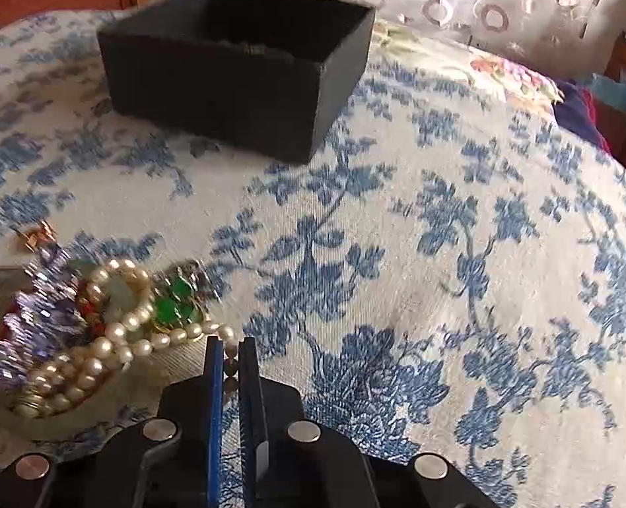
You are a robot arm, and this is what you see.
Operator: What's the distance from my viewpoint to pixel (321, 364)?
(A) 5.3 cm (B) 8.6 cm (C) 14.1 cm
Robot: (C)
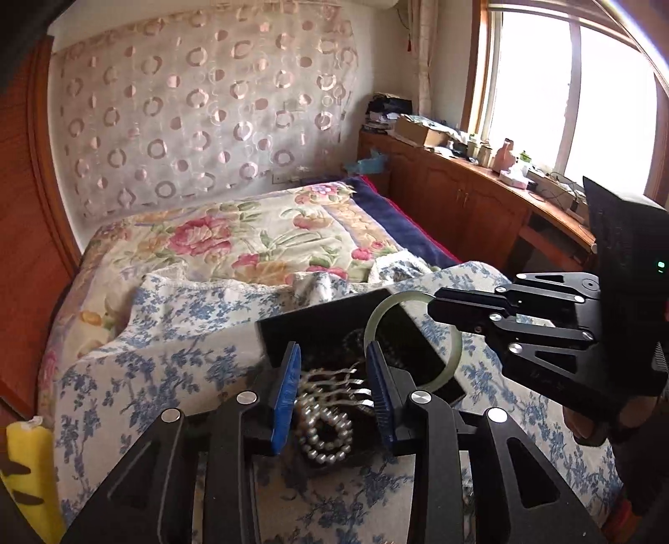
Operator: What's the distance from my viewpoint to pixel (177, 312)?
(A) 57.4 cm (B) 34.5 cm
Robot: (A)
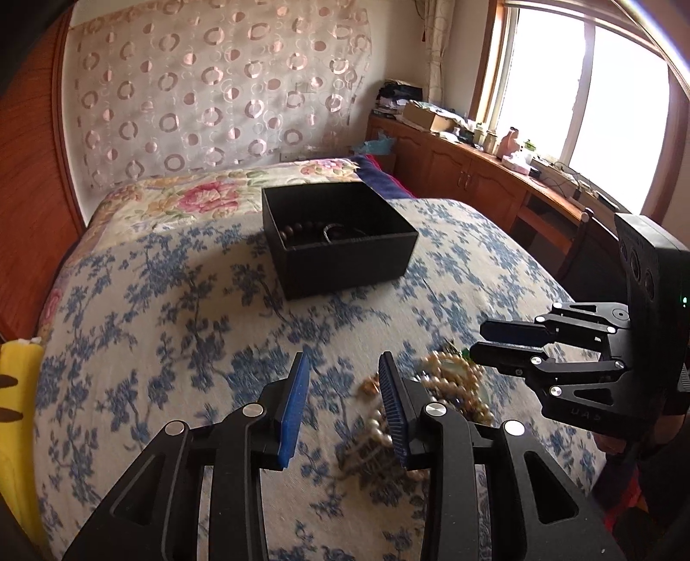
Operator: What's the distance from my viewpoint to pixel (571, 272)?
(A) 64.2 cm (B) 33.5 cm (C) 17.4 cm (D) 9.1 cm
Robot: (A)
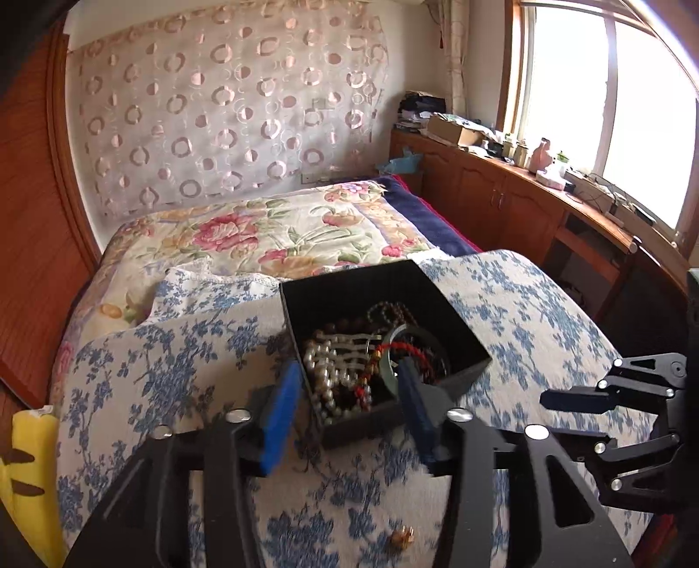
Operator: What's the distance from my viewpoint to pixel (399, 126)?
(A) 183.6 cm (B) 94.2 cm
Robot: (A)
